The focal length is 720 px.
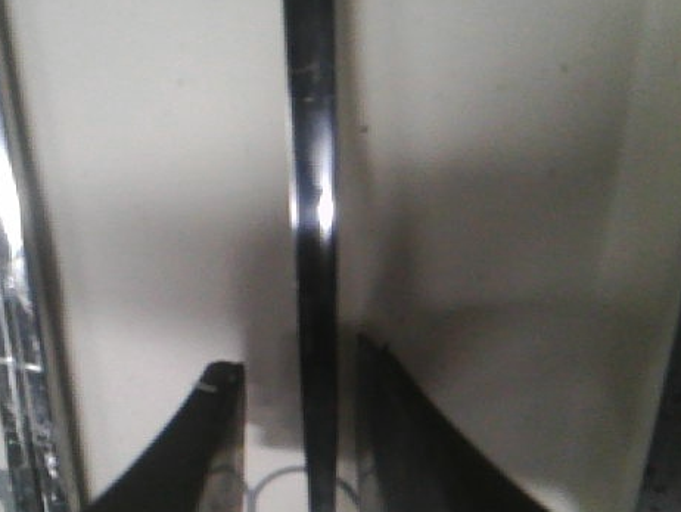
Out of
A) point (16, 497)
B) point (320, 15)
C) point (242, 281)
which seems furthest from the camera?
point (16, 497)

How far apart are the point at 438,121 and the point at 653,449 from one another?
0.215 feet

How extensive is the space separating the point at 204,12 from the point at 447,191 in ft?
0.154

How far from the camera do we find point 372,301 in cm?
12.3

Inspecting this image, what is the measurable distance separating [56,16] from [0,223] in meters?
0.039

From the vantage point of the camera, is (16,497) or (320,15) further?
(16,497)

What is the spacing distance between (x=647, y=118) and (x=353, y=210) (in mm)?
45

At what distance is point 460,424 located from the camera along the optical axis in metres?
0.129

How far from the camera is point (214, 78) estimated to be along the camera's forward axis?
11.4 centimetres

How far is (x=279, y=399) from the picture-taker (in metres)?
0.133

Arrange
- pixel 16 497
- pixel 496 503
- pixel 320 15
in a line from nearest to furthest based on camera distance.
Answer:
pixel 496 503 < pixel 320 15 < pixel 16 497

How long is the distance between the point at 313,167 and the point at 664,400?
6.8 centimetres

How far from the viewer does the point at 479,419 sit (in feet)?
0.420

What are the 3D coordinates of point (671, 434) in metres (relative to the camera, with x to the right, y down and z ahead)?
(0.054, 0.029, 0.125)

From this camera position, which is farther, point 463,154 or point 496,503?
point 463,154

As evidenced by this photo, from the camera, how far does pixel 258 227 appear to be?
122mm

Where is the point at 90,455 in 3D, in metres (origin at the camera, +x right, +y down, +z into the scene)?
(-0.049, 0.039, 0.143)

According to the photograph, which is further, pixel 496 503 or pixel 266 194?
pixel 266 194

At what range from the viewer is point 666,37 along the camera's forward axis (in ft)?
0.332

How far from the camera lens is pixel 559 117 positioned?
0.355 feet

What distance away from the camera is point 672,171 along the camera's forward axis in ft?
0.359

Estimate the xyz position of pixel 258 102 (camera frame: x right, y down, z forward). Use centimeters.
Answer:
(-1.3, -2.4, 11.4)
